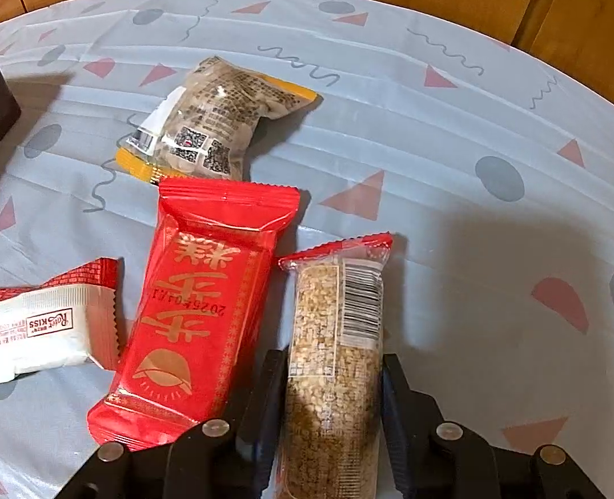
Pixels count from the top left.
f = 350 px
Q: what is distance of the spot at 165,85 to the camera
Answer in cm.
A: 19.5 centimeters.
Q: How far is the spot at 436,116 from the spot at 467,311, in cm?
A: Around 11.7 centimeters.
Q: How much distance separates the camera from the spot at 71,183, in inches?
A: I'd say 6.3 inches.
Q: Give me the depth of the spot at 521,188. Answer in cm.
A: Roughly 16.5 centimeters.
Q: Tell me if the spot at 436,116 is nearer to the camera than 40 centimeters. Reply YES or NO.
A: YES
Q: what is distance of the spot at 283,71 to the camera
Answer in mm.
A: It's about 201 millimeters away.
